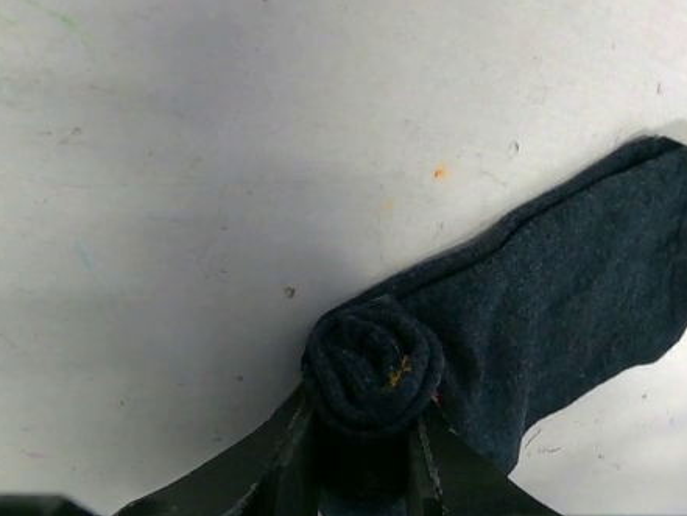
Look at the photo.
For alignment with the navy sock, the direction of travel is right.
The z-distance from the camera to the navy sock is 177 mm.
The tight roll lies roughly 15 mm from the fingertips.
